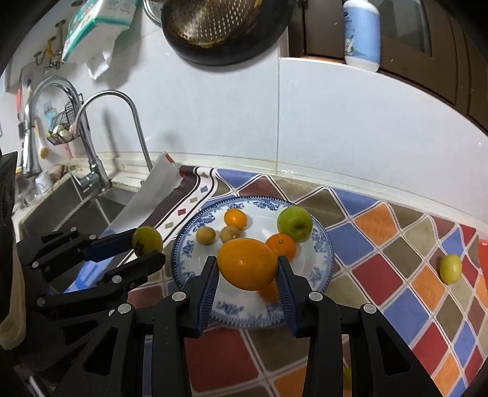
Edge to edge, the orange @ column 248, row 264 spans 4 cm.
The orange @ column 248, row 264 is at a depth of 10 cm.
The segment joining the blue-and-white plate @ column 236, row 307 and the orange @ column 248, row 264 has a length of 12 cm.
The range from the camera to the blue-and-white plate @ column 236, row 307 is 18 cm.
